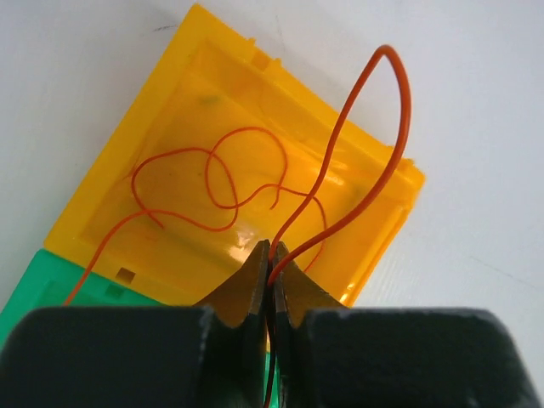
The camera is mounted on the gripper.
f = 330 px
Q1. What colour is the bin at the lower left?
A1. Green

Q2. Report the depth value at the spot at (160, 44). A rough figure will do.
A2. about 20 cm

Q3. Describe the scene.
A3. A dark gripper holds a looped red-orange strand above a yellow bin. More of the thin strand lies in curls inside the bin, and part of a green bin shows at the lower left. The bins rest on a pale surface.

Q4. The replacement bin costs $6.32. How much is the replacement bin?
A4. The replacement bin costs $6.32.

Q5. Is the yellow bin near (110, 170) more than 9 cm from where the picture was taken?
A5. yes

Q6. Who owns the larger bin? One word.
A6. Unknown

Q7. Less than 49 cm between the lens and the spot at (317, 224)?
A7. yes

